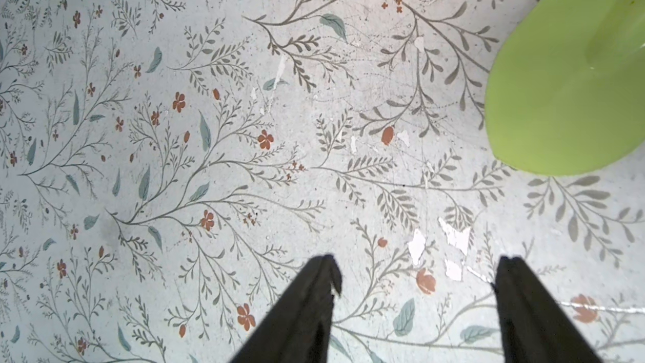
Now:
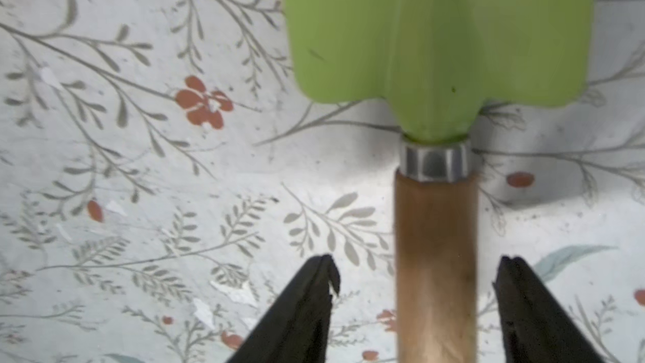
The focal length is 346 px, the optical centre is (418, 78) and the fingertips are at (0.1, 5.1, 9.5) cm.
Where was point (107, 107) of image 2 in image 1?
[444, 69]
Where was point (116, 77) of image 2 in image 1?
[463, 53]
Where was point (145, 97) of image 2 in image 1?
[474, 69]
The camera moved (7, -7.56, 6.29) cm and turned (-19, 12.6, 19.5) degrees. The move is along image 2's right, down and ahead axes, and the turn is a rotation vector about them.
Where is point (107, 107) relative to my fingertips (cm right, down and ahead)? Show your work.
Same point in image 1: (444, 69)
Lens distortion: small
With the camera's turn undone = (444, 69) rotated by (19, -12.6, -19.5) degrees = (342, -46)
Shift in x = 342 - 107 = 235 px
Pixels from centre = 342 - 418 = -76 px
Depth = (focal length × move right - pixels from centre × move ahead) / shift = (346 × 7 - (-76) × 6.29) / 235 = (2422 - (-478.04)) / 235 = 2900.04 / 235 = 12.3 cm
Right of the camera = (x - centre x) × depth / focal length = (107 - 418) × 12.3 / 346 = -11.1 cm
Down from the camera = (y - centre y) × depth / focal length = (107 - 78) × 12.3 / 346 = 1.0 cm
Offset = (right, down, depth) - fingertips = (-11.1, 1.0, 12.3) - (0.1, 5.1, 9.5) = (-11.2, -4.1, 2.8) cm
If I closed now, would that point be between the fingertips? no
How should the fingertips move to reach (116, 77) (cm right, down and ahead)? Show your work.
Same point in image 1: (463, 53)
Lens distortion: small
With the camera's turn undone = (463, 53) rotated by (19, -12.6, -19.5) degrees = (355, -70)
Shift in x = 355 - 116 = 239 px
Pixels from centre = 355 - 418 = -63 px
Depth = (focal length × move right - pixels from centre × move ahead) / shift = (346 × 7 - (-63) × 6.29) / 239 = (2422 - (-396.27)) / 239 = 2818.27 / 239 = 11.8 cm
Right of the camera = (x - centre x) × depth / focal length = (116 - 418) × 11.8 / 346 = -10.3 cm
Down from the camera = (y - centre y) × depth / focal length = (77 - 78) × 11.8 / 346 = 0.0 cm
Offset = (right, down, depth) - fingertips = (-10.3, 0.0, 11.8) - (0.1, 5.1, 9.5) = (-10.4, -5.1, 2.3) cm
If I closed now, would that point be between the fingertips? no
